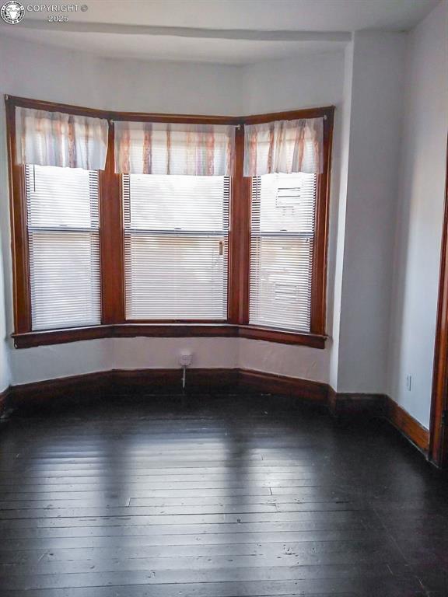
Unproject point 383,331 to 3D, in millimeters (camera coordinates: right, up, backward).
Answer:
(1199, -249, -3531)

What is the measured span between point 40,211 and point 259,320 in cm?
201

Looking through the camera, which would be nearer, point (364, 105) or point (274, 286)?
point (364, 105)

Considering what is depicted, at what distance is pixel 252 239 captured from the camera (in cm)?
405

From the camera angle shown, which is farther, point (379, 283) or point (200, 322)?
point (200, 322)

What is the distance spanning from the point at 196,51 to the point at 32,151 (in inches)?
57.6

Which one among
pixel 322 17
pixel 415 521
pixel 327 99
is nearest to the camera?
pixel 415 521

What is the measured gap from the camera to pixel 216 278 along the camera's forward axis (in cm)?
416

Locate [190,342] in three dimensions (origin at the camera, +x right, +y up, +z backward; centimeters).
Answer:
(-30, -39, -419)

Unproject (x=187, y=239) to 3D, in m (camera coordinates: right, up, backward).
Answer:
(-0.32, 0.52, -4.09)

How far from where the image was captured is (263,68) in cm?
383

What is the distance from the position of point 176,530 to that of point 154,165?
2787mm

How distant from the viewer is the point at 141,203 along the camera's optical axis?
4.01 meters

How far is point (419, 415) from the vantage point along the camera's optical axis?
10.1ft

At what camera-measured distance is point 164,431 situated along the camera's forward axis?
334 cm

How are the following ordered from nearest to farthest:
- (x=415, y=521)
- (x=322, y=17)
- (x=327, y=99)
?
(x=415, y=521) < (x=322, y=17) < (x=327, y=99)

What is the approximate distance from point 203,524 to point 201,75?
336 centimetres

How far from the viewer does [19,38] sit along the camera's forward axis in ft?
11.1

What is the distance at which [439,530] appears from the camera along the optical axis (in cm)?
225

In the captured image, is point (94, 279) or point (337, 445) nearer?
point (337, 445)

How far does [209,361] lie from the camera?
422 centimetres

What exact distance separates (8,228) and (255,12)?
232 centimetres

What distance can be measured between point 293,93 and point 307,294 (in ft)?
5.30
